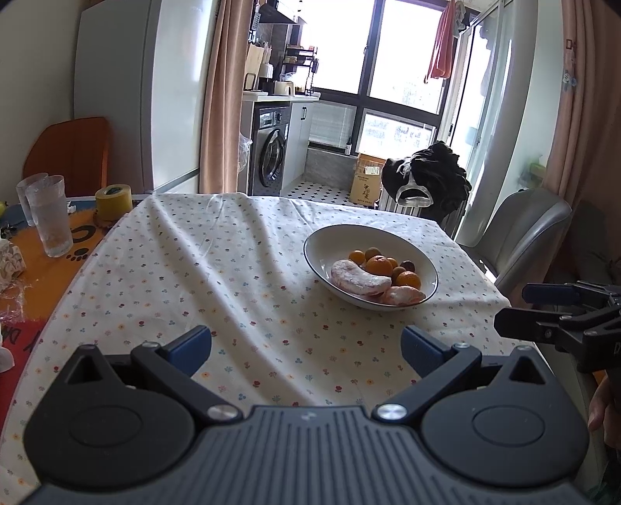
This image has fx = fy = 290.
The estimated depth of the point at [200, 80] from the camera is 99.5 cm.
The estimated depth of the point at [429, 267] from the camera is 42.7 cm.
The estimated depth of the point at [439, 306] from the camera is 40.5 cm.
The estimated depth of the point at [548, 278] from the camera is 105.3 cm.
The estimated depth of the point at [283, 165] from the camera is 226.3 cm.
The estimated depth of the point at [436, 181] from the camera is 120.6 cm.
